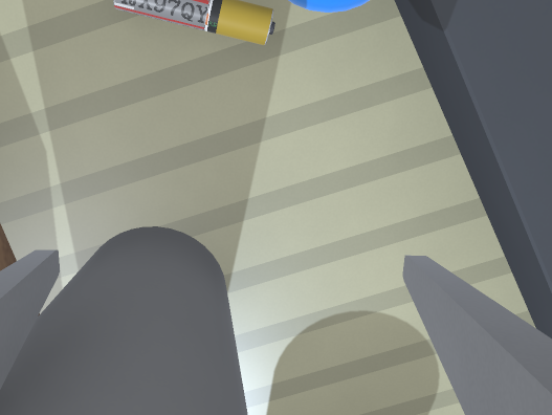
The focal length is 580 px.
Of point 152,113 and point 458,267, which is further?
point 458,267

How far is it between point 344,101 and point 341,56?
0.54 inches

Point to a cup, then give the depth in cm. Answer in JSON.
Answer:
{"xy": [129, 356], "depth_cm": 10.8}

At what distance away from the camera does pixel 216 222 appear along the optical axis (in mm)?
191

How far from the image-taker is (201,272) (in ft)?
0.552

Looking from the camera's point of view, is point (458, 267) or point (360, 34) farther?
point (458, 267)

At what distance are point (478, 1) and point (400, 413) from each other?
5.95 inches

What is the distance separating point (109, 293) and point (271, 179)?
71mm

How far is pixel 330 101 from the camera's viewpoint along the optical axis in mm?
180

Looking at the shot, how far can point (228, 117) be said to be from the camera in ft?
0.590

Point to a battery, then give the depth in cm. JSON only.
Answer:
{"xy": [193, 7], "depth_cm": 15.8}

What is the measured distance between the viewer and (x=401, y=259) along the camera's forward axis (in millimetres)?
200

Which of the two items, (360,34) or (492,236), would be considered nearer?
(360,34)

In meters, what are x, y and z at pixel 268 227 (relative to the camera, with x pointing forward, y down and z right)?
(0.193, 0.007, -0.002)

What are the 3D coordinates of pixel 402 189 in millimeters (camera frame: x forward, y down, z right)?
(191, -6, 41)

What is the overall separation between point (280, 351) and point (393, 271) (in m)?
0.049

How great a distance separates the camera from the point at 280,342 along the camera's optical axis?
0.208 meters

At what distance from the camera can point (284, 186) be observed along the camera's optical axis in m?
0.188

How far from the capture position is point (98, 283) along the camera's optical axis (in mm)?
142
